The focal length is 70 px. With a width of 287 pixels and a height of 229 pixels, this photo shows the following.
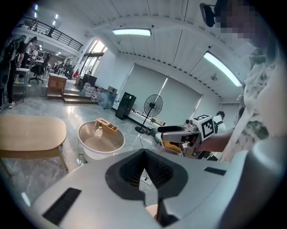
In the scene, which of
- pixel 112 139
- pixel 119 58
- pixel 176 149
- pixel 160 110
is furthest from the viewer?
pixel 119 58

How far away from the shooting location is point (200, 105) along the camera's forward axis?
253.6 cm

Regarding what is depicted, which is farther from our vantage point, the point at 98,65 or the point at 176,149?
the point at 98,65

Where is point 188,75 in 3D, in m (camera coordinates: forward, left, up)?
(2.341, -1.886, 1.702)

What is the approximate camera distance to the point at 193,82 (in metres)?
2.338

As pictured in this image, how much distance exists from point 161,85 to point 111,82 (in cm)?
259.1

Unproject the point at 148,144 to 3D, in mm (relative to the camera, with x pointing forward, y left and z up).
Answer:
(1980, -148, -900)

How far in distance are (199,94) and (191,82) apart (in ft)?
2.358

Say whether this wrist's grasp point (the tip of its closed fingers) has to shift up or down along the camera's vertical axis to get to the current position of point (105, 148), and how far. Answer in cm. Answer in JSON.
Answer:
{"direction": "down", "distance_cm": 31.0}

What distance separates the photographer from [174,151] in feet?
5.278

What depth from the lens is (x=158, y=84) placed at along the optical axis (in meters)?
2.929

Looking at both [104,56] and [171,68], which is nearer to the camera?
[171,68]

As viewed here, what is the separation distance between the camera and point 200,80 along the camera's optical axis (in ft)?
6.995

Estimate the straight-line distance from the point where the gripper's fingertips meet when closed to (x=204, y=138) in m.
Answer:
0.198

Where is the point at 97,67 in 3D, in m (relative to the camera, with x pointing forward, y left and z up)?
(3.289, 2.967, 3.108)

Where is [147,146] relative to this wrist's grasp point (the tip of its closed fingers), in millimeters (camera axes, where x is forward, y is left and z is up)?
(1763, -106, -855)

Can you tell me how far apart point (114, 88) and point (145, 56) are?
2.170 metres

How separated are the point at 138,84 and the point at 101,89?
1817mm

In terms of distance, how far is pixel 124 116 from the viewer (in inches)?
108.76

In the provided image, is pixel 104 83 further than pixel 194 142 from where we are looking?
Yes

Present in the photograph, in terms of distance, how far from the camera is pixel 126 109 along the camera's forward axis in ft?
8.751

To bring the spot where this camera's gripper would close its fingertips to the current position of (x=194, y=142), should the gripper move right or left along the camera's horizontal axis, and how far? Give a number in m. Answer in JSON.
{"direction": "right", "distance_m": 0.156}

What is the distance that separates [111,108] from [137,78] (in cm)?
204.1

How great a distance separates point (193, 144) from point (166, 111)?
293.1 cm

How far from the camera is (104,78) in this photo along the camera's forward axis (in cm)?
324.5

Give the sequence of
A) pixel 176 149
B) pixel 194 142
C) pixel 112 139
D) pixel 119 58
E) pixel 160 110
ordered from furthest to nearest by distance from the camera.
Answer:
1. pixel 119 58
2. pixel 160 110
3. pixel 176 149
4. pixel 112 139
5. pixel 194 142

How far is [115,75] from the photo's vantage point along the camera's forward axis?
10.247ft
